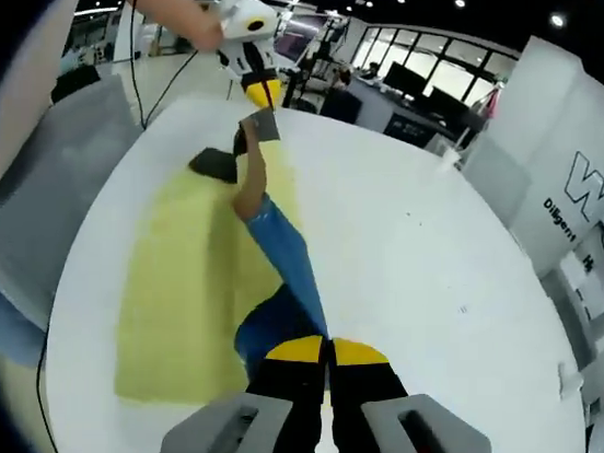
Distance between the spot at (x=457, y=68) and the spot at (x=155, y=158) please
Report lengths in meters. about 4.42 m
Distance between the spot at (x=438, y=109) and the spot at (x=507, y=117) please
Report lengths in meters. about 0.92 m
Distance between the spot at (x=396, y=50) and the spot at (x=429, y=271) please
Report lengths in meters. about 5.67 m
what depth is the spot at (x=457, y=68) at
Report lengths in meters. about 2.56 m
